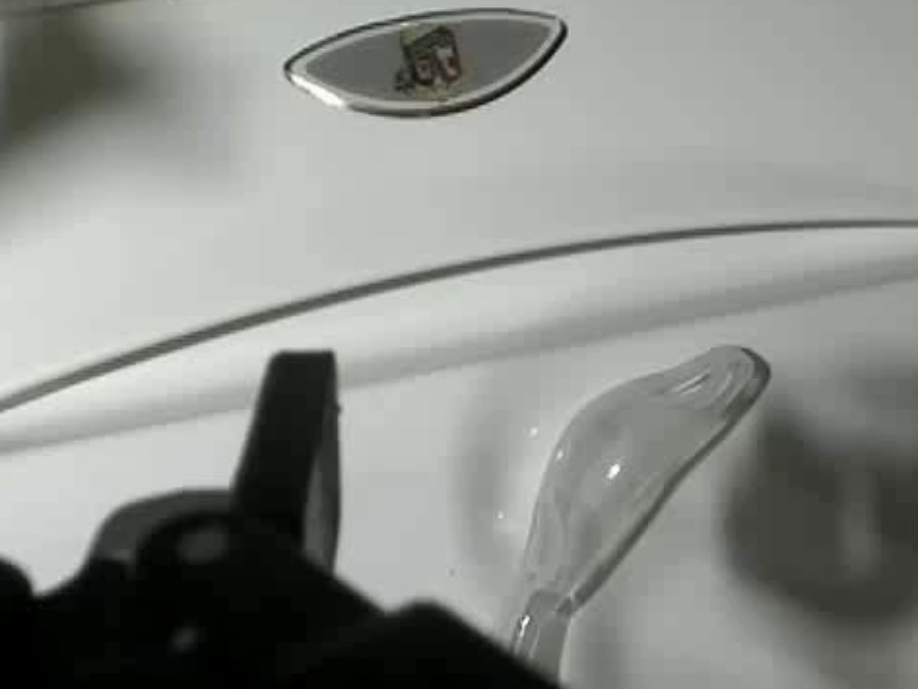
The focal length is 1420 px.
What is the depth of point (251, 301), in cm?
44.8
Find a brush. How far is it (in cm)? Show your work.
Position in the image: (635, 468)
Edge pixels: (556, 443), (654, 515)
Size in the image = √((654 − 556)² + (515 − 443)²) = 122 px
Real size ≈ 4.0 cm
Distance = focal length × real size / size in the image = 1420 × 4.0 / 122 = 46.6 cm
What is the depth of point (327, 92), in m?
0.475
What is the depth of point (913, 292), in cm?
48.9
